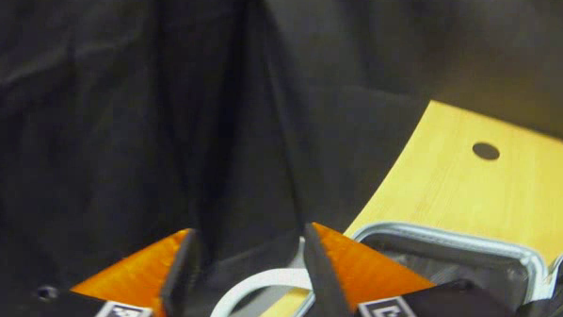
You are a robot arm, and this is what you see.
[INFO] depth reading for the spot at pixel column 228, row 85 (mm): 649
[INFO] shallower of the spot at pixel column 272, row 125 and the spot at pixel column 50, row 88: spot at pixel column 50, row 88
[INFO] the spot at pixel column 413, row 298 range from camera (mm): 80
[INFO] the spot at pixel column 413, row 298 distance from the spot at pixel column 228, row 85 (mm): 637
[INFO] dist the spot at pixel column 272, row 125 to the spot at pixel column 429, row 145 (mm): 452
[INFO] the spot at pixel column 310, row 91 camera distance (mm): 657
